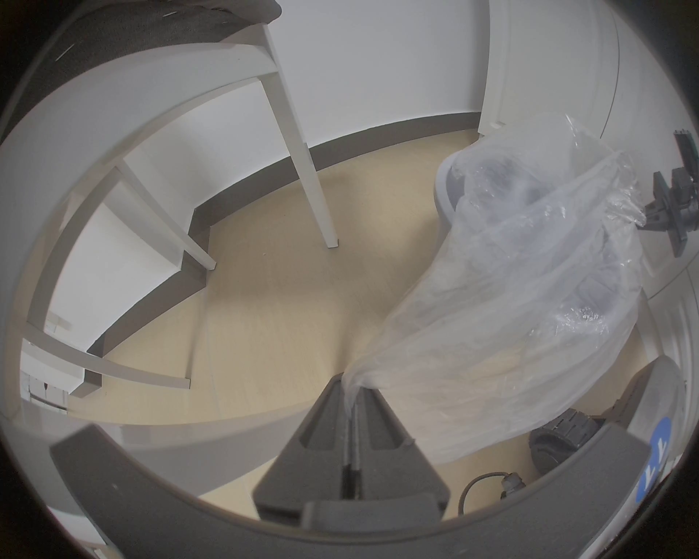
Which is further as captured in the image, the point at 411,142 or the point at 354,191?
the point at 411,142

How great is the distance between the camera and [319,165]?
0.625m

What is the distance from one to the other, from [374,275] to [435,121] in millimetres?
790

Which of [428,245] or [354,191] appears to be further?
[354,191]

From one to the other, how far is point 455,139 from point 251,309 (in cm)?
99.9

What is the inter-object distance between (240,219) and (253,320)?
378 millimetres

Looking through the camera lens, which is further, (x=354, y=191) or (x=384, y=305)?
(x=354, y=191)

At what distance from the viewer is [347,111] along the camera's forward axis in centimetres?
50.0

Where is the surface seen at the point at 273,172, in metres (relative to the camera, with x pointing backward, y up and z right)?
(-0.569, 0.372, -0.259)

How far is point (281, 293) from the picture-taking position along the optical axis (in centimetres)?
39.9

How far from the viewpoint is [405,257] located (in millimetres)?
396

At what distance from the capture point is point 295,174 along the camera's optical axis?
1.997 feet

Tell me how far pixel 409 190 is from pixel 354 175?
19.4 cm

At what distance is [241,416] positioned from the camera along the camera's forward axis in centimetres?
28.3

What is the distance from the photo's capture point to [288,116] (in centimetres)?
19.6

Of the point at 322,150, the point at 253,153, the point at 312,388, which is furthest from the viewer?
the point at 322,150

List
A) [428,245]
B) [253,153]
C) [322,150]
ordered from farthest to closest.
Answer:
[322,150]
[253,153]
[428,245]

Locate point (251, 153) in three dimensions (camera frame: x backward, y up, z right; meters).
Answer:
(-0.488, 0.403, -0.310)

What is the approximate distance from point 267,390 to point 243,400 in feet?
0.196

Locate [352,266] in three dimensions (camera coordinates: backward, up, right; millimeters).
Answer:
(-405, 32, 6)

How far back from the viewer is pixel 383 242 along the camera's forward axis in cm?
42.4

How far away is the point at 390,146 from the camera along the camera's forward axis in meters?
0.651

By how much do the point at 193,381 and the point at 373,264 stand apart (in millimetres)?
495
